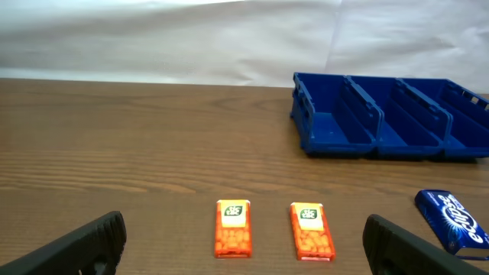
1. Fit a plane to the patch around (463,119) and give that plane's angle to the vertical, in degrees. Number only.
1
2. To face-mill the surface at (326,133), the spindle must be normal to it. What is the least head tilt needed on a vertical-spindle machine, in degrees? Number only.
1
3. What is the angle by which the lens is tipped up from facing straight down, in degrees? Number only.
55
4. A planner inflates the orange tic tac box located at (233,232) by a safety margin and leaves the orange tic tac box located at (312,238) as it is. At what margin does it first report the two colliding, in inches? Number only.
2
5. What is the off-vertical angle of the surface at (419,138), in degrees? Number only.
2
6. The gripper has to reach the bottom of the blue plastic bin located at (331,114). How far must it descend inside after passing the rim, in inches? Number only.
3
